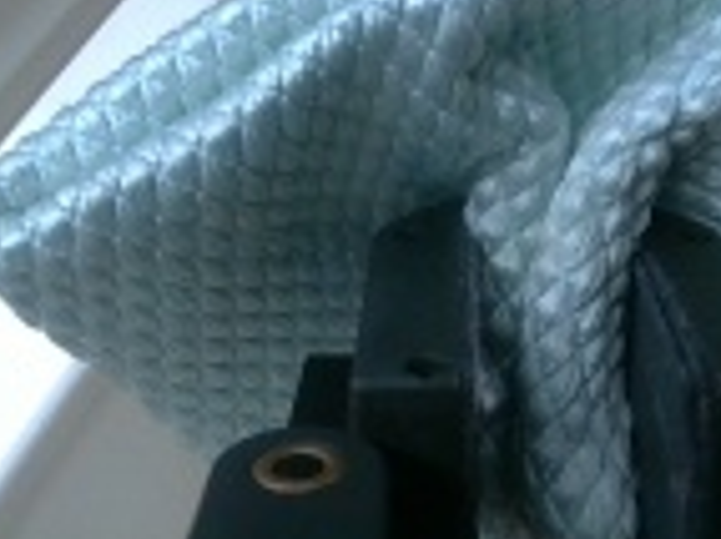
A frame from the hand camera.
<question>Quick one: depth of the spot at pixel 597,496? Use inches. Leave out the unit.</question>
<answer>3.5</answer>
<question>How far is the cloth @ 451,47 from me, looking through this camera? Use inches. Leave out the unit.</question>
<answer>3.6</answer>
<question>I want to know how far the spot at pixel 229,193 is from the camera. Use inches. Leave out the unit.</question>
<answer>3.7</answer>
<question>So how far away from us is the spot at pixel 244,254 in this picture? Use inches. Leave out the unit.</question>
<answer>3.8</answer>
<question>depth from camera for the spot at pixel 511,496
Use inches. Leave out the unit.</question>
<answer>3.6</answer>
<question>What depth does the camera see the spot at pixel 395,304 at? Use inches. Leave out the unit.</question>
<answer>3.3</answer>
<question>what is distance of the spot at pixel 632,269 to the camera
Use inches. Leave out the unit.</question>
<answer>3.6</answer>
